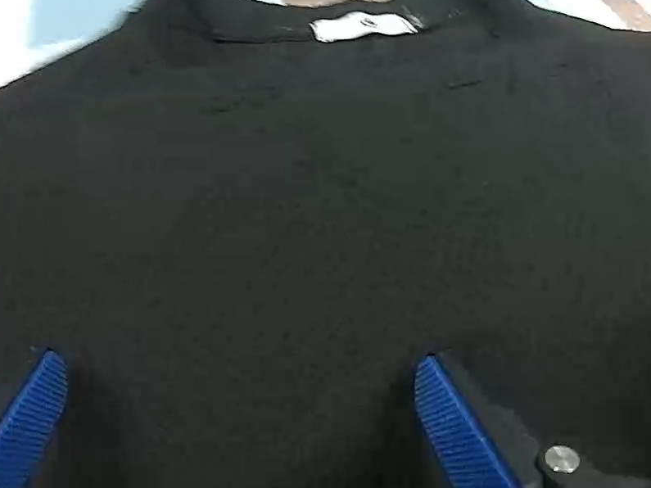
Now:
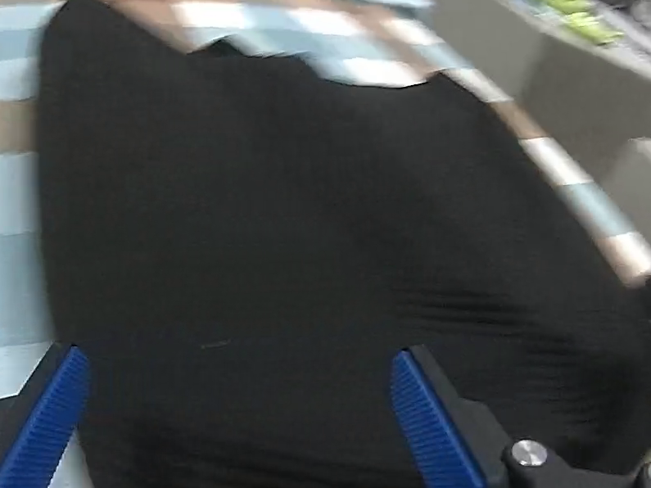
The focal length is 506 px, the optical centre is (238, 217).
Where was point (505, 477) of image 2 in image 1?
on the gripper
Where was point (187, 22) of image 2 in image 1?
out of view
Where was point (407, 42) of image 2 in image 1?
out of view
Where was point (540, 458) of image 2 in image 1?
on the gripper
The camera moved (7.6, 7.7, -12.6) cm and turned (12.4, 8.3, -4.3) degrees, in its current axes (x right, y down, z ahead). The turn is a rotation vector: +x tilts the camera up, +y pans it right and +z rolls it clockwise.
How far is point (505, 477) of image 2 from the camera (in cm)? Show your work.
In image 1: it moves with the camera, so can't triangulate
Depth ≈ 6.4 cm
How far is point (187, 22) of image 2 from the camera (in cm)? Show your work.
In image 1: out of view, so can't triangulate
Depth ≈ 46.0 cm
